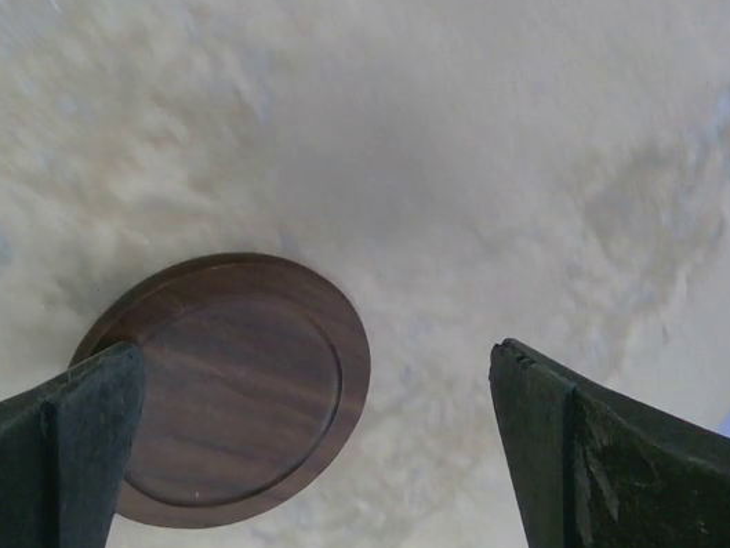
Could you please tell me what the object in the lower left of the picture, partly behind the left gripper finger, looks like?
It is a round, dark brown wooden piece with a raised rim, like a coaster or small plate.
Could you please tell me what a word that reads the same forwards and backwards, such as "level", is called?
It is called a palindrome.
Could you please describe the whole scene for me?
The view looks down on a pale surface with mottled beige and grey markings. A round, dark wooden item rests on it towards the lower left. Two dark gripper fingers reach in from the bottom corners, with the left one covering part of the item.
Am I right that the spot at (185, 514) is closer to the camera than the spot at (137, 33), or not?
No.
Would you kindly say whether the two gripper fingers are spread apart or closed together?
Spread apart.
